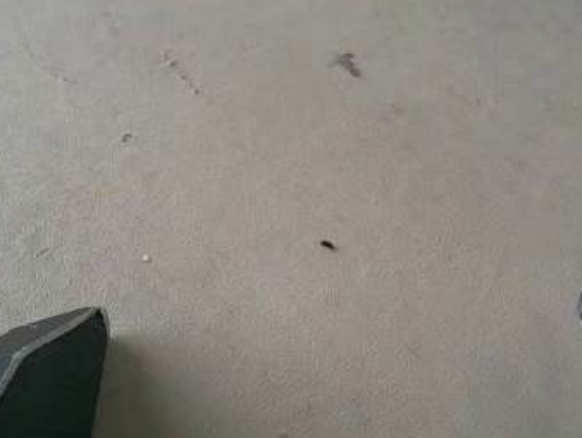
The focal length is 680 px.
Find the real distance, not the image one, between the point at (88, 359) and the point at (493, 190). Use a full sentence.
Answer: A straight line from the point at (88, 359) to the point at (493, 190) would be 0.08 meters long.
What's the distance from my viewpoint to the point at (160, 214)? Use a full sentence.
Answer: The point at (160, 214) appears at a camera distance of 0.12 meters.
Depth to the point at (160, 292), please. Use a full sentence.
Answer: The z-distance from the camera to the point at (160, 292) is 0.11 meters.
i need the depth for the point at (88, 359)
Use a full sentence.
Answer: The distance from the camera to the point at (88, 359) comes out to 0.09 meters.
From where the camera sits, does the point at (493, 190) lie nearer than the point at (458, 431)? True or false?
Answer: false
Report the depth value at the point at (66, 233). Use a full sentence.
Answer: The estimated depth of the point at (66, 233) from the camera is 0.11 meters.
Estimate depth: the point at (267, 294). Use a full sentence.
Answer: Judging by eye, the point at (267, 294) is 0.11 meters from the camera.
